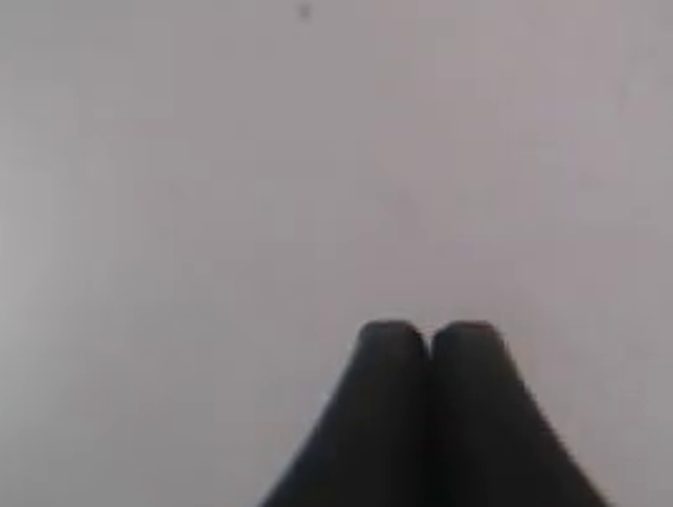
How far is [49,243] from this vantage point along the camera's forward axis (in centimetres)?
28.0

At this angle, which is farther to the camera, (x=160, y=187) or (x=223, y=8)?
(x=160, y=187)

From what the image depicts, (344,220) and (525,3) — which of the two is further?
(344,220)

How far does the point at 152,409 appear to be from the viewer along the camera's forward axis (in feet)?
0.94

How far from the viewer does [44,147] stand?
26.9cm

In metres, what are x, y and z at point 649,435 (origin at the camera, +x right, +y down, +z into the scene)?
(0.056, 0.032, 0.225)

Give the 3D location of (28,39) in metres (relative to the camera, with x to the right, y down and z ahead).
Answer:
(-0.064, -0.045, 0.260)

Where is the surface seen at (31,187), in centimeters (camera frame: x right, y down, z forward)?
(-6.6, -1.5, 27.6)

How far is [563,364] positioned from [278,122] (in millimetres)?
69

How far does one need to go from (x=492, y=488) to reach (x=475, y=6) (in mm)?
132

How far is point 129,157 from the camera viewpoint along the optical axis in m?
0.26

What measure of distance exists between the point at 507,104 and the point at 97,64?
0.09 meters

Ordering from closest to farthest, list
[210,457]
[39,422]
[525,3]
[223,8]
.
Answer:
[525,3] → [223,8] → [210,457] → [39,422]

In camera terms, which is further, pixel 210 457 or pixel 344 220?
pixel 210 457

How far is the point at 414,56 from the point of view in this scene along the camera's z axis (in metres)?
0.22

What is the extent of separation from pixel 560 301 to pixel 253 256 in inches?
2.56

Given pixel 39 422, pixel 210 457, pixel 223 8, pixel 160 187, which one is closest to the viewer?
pixel 223 8

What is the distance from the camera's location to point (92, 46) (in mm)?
252

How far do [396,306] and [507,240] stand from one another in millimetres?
29

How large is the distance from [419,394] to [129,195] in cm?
17.0

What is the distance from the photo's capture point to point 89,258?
0.905 ft

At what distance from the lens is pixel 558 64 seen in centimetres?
20.3

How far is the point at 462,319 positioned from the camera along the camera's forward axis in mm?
234
